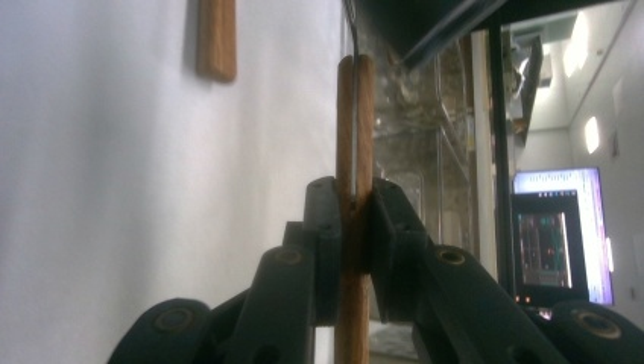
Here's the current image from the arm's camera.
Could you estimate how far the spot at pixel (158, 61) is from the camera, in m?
0.129 m.
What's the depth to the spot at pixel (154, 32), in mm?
128 mm.
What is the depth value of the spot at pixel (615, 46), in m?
3.171 m.
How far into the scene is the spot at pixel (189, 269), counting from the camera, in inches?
5.4 in.
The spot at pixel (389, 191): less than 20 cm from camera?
Yes.
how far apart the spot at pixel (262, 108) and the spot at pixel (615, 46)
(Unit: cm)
433.6 cm.
